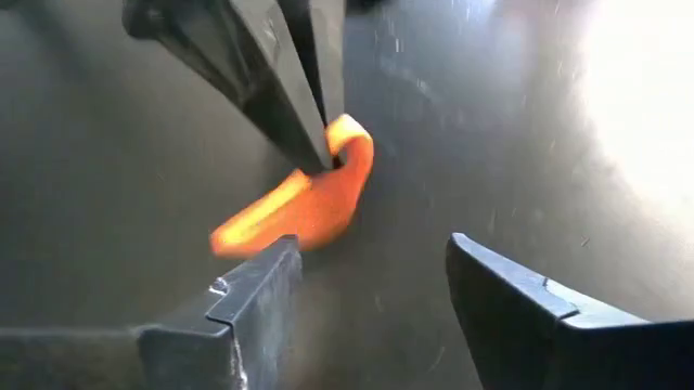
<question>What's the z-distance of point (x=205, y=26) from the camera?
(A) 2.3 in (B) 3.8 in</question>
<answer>B</answer>
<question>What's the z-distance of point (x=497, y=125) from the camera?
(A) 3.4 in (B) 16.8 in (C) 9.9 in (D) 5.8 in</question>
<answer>C</answer>
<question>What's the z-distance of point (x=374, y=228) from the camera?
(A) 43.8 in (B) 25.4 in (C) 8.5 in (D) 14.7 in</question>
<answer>C</answer>
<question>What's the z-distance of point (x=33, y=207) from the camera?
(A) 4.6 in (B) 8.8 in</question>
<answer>B</answer>
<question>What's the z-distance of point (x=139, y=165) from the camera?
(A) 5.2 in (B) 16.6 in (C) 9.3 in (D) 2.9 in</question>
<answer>C</answer>
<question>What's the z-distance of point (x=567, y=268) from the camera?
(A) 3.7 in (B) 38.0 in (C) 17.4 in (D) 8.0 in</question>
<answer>D</answer>
